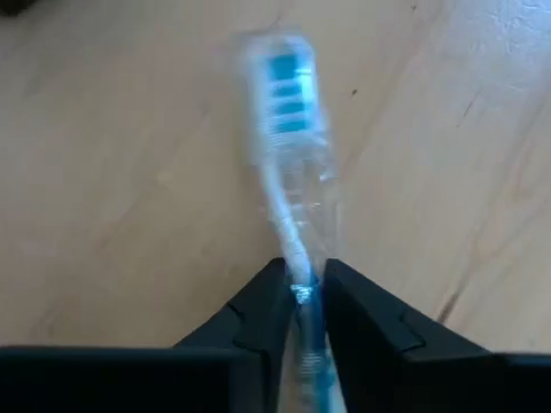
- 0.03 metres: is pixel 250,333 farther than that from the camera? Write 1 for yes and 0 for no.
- 1
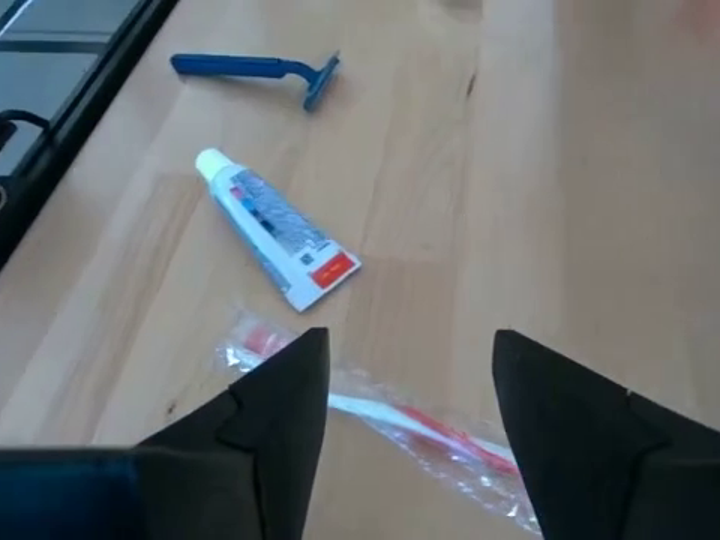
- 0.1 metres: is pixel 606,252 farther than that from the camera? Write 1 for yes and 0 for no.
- 1
